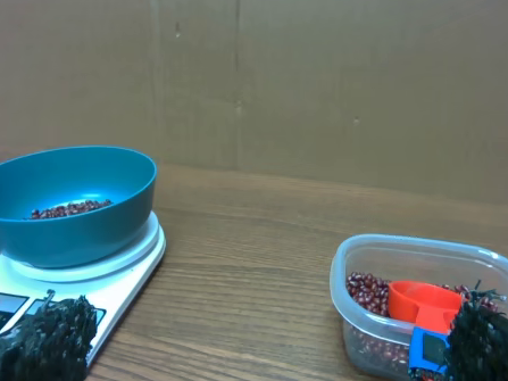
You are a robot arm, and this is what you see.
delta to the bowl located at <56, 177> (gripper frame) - 25.2 cm left, 9.6 cm down, 30.8 cm forward
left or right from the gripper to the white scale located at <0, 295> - Left
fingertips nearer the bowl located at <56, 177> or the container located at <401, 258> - The container
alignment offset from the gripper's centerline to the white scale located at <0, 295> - 24.4 cm left, 15.1 cm down
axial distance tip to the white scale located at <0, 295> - 17.8 cm
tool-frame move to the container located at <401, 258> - 11.5 cm right, 13.4 cm down, 21.2 cm forward
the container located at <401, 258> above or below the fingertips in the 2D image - Above
